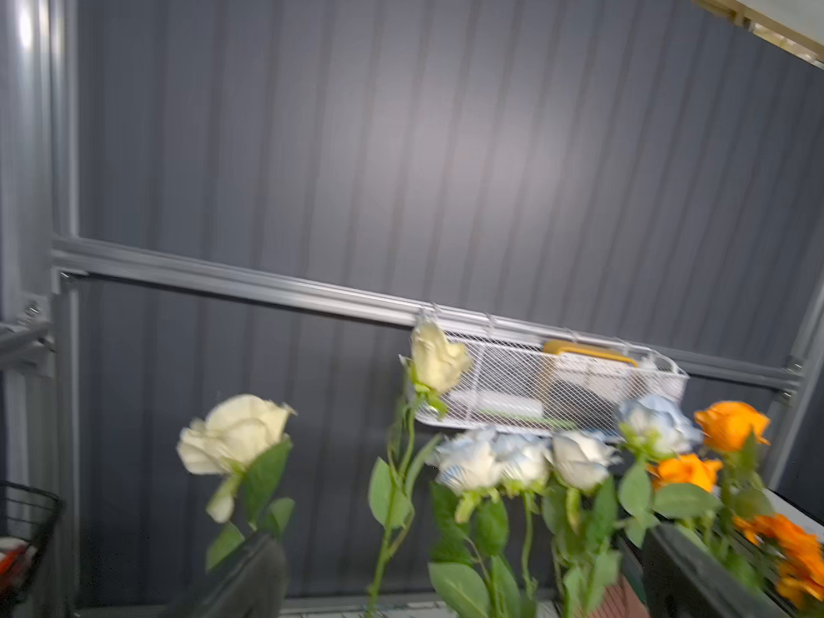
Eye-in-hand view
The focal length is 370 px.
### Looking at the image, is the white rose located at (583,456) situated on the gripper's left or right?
right

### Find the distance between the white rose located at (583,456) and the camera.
about 0.355 metres

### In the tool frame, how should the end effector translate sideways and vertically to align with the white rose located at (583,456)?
right by 0.118 metres, down by 0.170 metres

